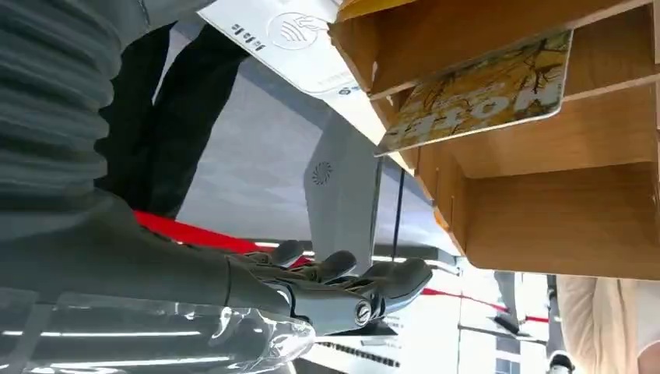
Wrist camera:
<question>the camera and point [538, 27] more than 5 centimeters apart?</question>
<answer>Yes.</answer>
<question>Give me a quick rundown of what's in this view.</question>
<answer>A dark robotic hand with a ribbed sleeve reaches in from the left, and a wooden rack with open compartments holds a printed card at the upper right. Behind them are a white panel with a contactless-style symbol, a grey flat piece and a bright floor. Someone's dark-trousered legs are visible at the upper left, and the view looks tilted or upside down.</answer>
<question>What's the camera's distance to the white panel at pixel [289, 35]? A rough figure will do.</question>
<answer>20 centimeters.</answer>
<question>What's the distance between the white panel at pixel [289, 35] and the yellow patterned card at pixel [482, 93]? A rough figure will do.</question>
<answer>14 centimeters.</answer>
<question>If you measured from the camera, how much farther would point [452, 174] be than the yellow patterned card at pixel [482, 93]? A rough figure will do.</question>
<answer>12 centimeters.</answer>
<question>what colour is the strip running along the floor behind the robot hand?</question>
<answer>Red</answer>
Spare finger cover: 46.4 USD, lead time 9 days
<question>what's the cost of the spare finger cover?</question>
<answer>46.4 USD</answer>
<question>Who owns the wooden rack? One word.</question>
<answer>Unknown</answer>
